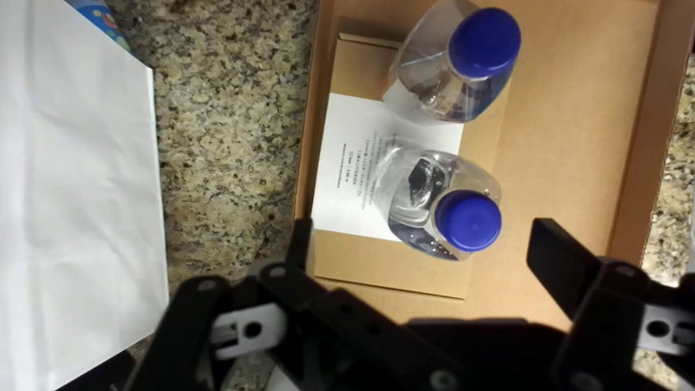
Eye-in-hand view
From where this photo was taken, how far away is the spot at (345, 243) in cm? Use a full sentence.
From the lens, the spot at (345, 243) is about 38.1 cm away.
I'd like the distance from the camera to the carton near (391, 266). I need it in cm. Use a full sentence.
The range from the camera to the carton near (391, 266) is 38.4 cm.
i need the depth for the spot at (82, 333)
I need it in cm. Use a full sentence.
The spot at (82, 333) sits 24.5 cm from the camera.
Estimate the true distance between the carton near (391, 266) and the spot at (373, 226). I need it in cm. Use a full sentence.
The direct distance between the carton near (391, 266) and the spot at (373, 226) works out to 4.3 cm.
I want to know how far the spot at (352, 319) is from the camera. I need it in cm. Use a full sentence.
In this image, the depth of the spot at (352, 319) is roughly 8.9 cm.
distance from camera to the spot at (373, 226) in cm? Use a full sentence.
The camera sees the spot at (373, 226) at a depth of 37.9 cm.
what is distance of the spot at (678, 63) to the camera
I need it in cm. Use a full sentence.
From the look of it, the spot at (678, 63) is 35.6 cm from the camera.
